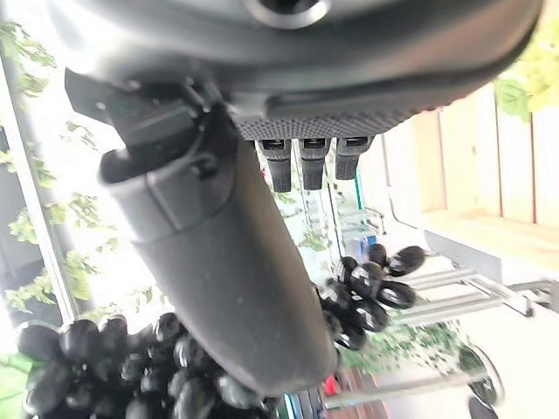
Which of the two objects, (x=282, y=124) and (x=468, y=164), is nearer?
(x=282, y=124)

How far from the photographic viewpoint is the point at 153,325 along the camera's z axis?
181 mm

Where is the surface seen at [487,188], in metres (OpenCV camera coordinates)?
(0.398, -0.051, 0.487)

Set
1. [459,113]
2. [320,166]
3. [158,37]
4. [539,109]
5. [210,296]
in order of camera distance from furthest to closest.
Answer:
[459,113], [539,109], [320,166], [210,296], [158,37]

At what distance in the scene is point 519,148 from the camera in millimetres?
407

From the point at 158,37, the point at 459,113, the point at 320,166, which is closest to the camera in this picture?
the point at 158,37

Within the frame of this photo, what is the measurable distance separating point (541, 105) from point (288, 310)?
47.3 cm

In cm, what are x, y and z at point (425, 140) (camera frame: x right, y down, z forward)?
(29.2, -14.8, 50.7)

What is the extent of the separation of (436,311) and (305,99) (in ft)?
4.003

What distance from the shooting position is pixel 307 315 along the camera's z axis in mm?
81

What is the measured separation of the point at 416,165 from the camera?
0.519 meters

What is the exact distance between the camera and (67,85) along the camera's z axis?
0.146 ft

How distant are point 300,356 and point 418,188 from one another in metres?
0.537

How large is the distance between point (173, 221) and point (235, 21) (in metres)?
0.035

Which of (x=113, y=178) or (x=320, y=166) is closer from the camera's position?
(x=113, y=178)

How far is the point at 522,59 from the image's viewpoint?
346 mm

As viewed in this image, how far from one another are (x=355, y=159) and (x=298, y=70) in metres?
0.121

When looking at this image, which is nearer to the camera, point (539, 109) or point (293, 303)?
point (293, 303)

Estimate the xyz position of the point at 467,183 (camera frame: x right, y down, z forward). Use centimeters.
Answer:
(38.1, -6.5, 51.6)

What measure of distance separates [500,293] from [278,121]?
131.6cm

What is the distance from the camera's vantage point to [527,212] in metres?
0.415

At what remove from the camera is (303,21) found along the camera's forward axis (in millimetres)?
37

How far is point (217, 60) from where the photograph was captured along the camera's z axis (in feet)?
0.136
